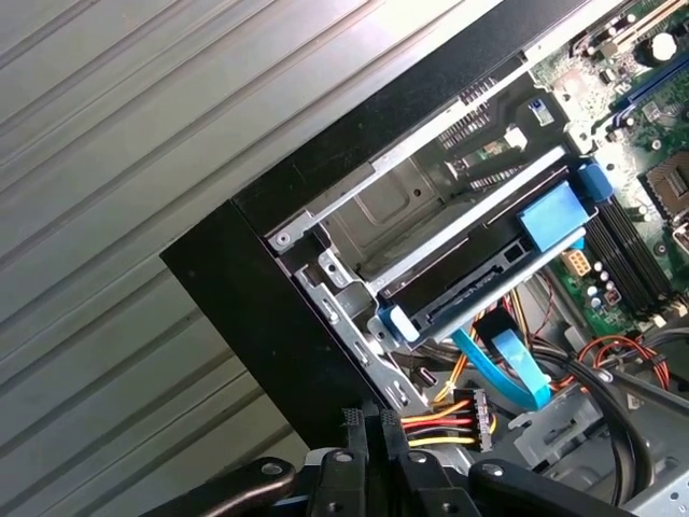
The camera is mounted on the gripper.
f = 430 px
Side to side, the width of the blue rail is about 0.026 m.
Measured in 3D, the distance from the disk located at (x=474, y=285) to the blue rail located at (x=553, y=212) is 0.047 m.
